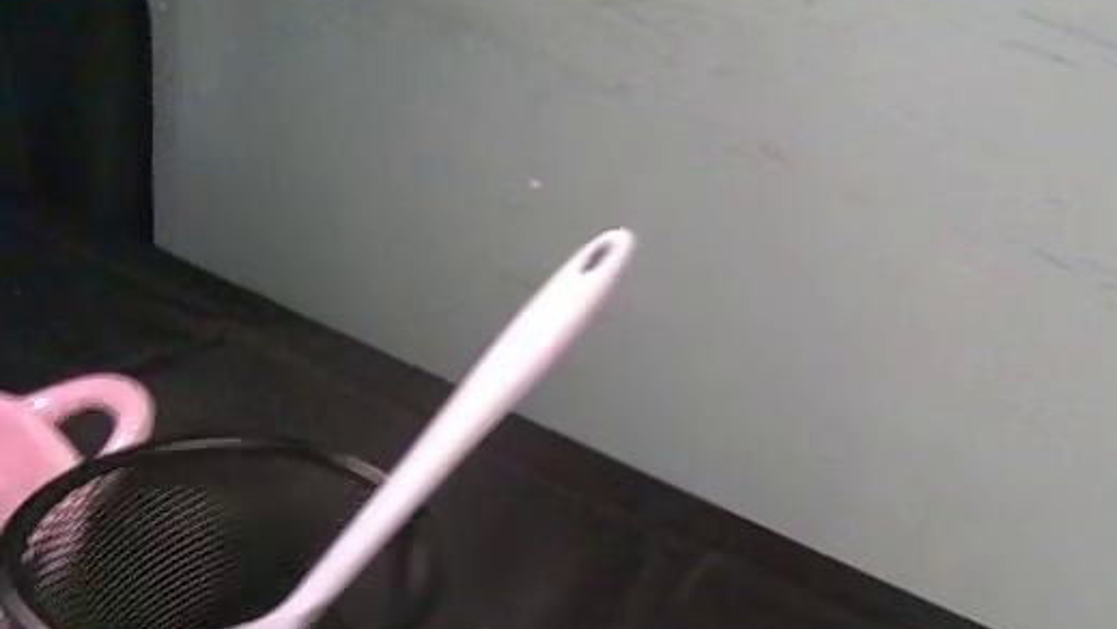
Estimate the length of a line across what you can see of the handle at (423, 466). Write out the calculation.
Physical size: about 13.1 cm
Edge pixels: (290, 619), (629, 231)
Size in the image = sqrt((629 - 290)^2 + (619 - 231)^2) = 515 px
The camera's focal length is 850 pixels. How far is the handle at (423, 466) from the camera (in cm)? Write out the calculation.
Distance from the camera = focal length * physical size / size in the image = 850 * 13.1 / 515 = 21.6 cm
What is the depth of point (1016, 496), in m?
0.720
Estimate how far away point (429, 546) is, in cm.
21.2
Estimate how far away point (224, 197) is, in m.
0.843
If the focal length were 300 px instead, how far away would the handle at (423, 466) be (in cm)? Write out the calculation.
Distance from the camera = focal length * physical size / size in the image = 300 * 13.1 / 515 = 7.6 cm
